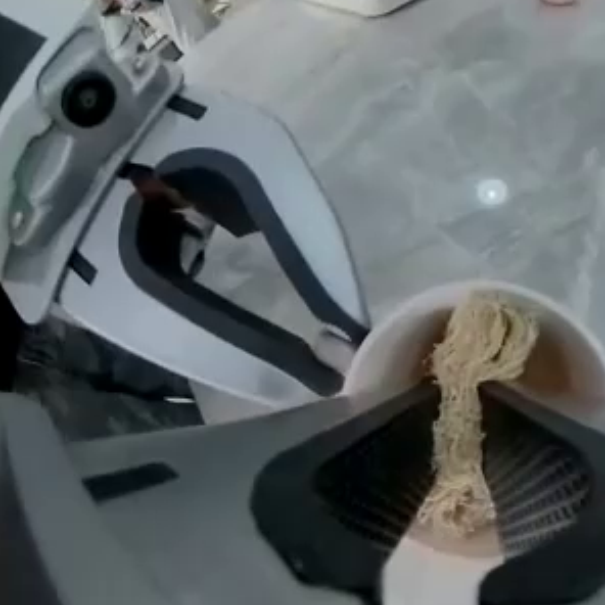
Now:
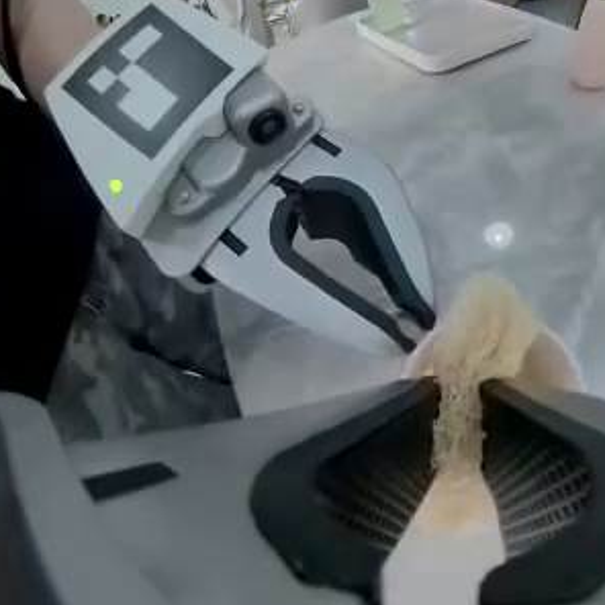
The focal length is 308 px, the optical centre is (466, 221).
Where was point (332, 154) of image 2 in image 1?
[195, 117]
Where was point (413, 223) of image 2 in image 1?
[321, 183]
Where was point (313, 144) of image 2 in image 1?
[171, 110]
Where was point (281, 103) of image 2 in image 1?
[100, 62]
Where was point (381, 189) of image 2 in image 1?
[268, 152]
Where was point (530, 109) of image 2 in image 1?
[493, 35]
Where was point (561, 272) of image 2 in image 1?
[554, 219]
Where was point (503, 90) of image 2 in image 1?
[460, 20]
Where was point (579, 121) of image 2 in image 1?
[553, 40]
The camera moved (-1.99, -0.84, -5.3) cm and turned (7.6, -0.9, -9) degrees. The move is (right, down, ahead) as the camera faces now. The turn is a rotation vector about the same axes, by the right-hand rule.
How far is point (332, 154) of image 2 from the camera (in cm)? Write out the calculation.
Match in image 1: (195, 117)
Lens distortion: too large to triangulate
Estimated depth ≈ 14.9 cm
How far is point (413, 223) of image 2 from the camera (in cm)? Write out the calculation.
Match in image 1: (321, 183)
Lens distortion: too large to triangulate
Estimated depth ≈ 15.5 cm
